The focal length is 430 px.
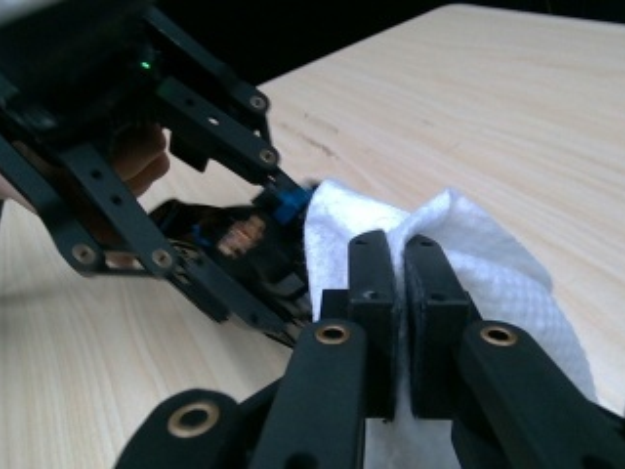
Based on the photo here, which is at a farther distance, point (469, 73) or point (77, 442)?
point (469, 73)

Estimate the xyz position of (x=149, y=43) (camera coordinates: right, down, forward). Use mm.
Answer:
(-55, -64, 147)

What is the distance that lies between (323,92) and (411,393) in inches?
16.13

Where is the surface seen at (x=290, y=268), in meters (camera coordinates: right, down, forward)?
(-0.007, 0.012, 0.148)

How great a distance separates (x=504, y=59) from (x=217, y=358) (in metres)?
0.386

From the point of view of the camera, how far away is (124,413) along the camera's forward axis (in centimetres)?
21.2

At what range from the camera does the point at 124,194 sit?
142mm

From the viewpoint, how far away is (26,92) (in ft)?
0.422

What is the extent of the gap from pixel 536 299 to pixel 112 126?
5.69 inches

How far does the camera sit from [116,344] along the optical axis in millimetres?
248

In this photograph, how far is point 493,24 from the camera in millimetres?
488

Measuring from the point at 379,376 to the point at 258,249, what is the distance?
0.259 ft

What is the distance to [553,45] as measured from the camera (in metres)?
0.405

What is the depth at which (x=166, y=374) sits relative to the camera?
0.223m

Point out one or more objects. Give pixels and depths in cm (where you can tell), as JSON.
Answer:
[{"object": "white wipe", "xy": [489, 264]}, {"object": "car", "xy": [237, 239], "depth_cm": 14.7}]

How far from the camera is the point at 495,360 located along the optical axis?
0.193ft

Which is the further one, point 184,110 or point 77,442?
point 77,442

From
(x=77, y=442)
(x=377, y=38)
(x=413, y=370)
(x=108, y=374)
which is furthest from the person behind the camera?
(x=377, y=38)
